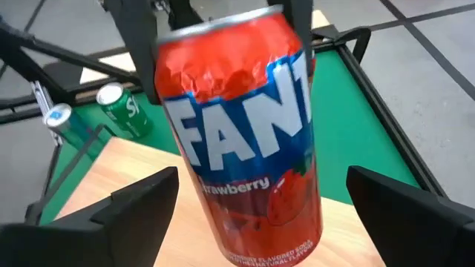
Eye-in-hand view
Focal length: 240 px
Sliding the camera sideways to centre the green can at (121, 107), which way should it move, right or left?
Left.
If the green can at (121, 107) were removed, would the number of items to the left of the gripper, from the camera's view, go down?
Yes.
Using a depth slice that isolates whichever of the green can at (121, 107) and the red can at (231, 78) is nearer, would the slice exclude the red can at (231, 78)?
No.
